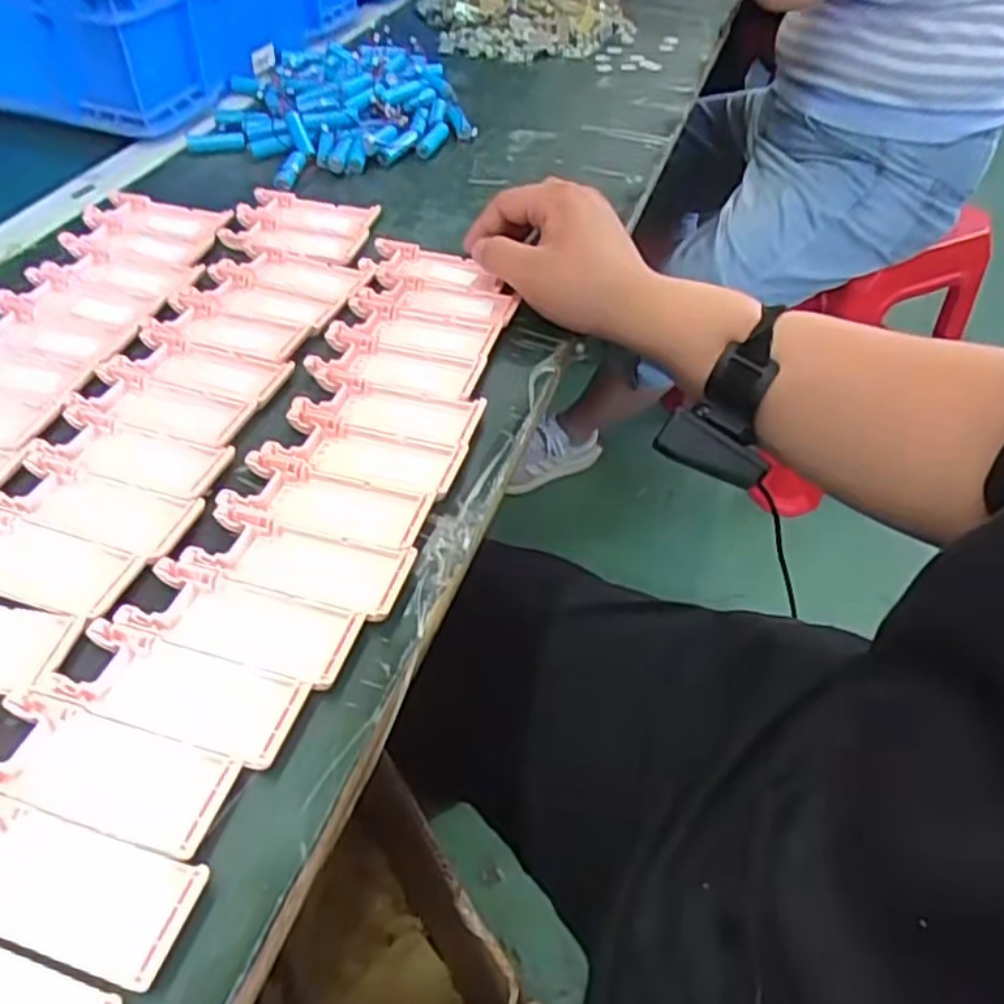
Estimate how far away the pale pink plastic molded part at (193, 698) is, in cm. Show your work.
Endpoints: (54, 675), (276, 755)
True size ≈ 9.8 cm
Size in pixels = √((276 − 54)² + (755 − 675)²) = 236 px
Focal length ≈ 790 px
Distance from the camera = focal length × true size / size in pixels = 790 × 9.8 / 236 = 32.8 cm
